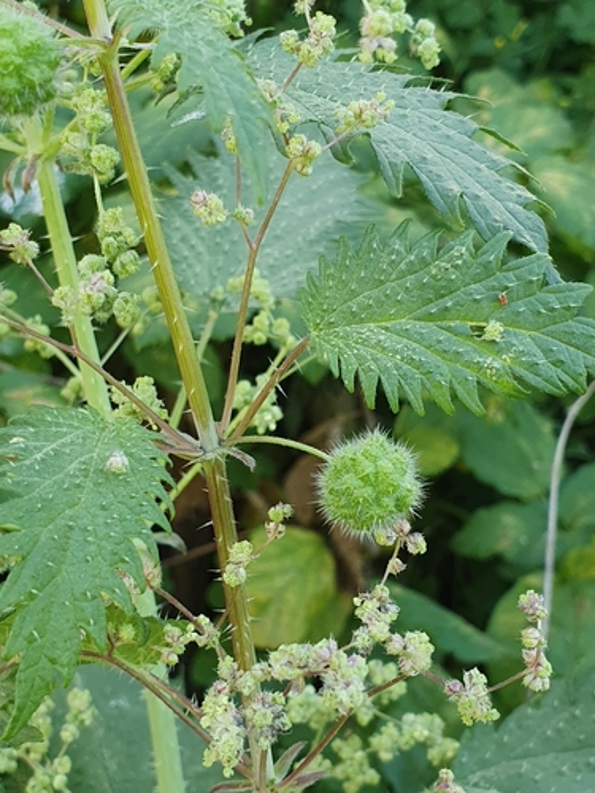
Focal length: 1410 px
depth reading for the hairy stem at pixel [246, 298]: 14.8 centimetres
depth difference (the green stem at pixel [72, 281] farther than the spiky green seed ball at pixel [368, 484]): 2.4 centimetres
range to the small green flower cluster at pixel [103, 276]: 14.5 centimetres
3D distance between the small green flower cluster at pixel [103, 276] and the hairy stem at pixel [246, 298]: 1.5 centimetres
distance between the green stem at pixel [72, 281] and the surface at [143, 651]: 4.7 centimetres
depth to the surface at [549, 322]: 14.9 centimetres
the surface at [38, 541] camera depth: 13.5 centimetres
